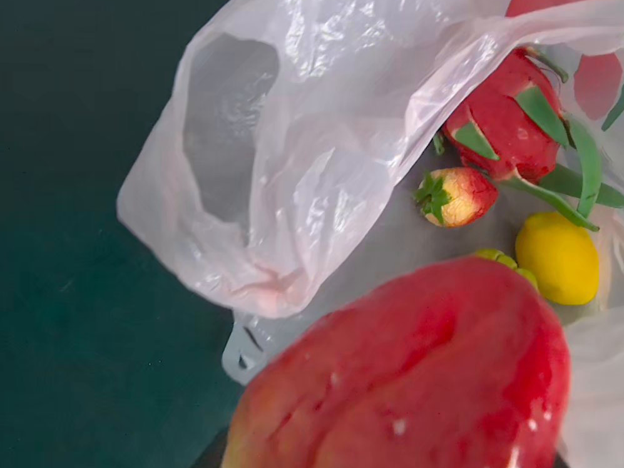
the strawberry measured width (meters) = 0.05
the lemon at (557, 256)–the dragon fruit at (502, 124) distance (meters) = 0.12
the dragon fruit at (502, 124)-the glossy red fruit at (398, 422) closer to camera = glossy red fruit
